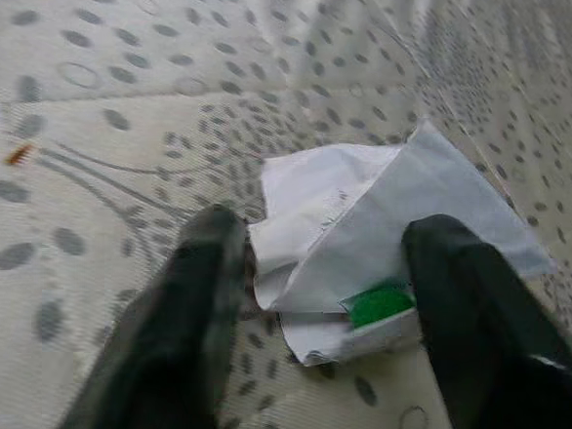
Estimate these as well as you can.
**Estimate depth: the crumpled white paper seen at x=371, y=241.
a: 101 mm b: 30 mm c: 55 mm**
a: 101 mm

**Give me the depth of the point at x=357, y=383.
a: 51 mm b: 246 mm c: 112 mm**
c: 112 mm

**I need to know: is the point at x=400, y=127 over 300 mm from the camera?
a: Yes b: No**
b: No

**Where along the depth axis is the point at x=309, y=76, counting from the camera?
a: 99 mm b: 169 mm**
b: 169 mm

**Report the point-to-point distance between the crumpled white paper seen at x=371, y=241 and the point at x=335, y=303. [millimetres]**
22 mm

**Need the camera-distance difference: the point at x=502, y=54 minus the point at x=178, y=30.
a: 229 mm b: 143 mm**
b: 143 mm

**Find the distance between the point at x=335, y=303 and the camera.
a: 62 mm b: 112 mm c: 34 mm**
b: 112 mm

**How far apart are the point at x=502, y=54 and the point at x=309, y=76 in real space, point to point?
a: 202 mm b: 1542 mm c: 783 mm d: 397 mm**
a: 202 mm

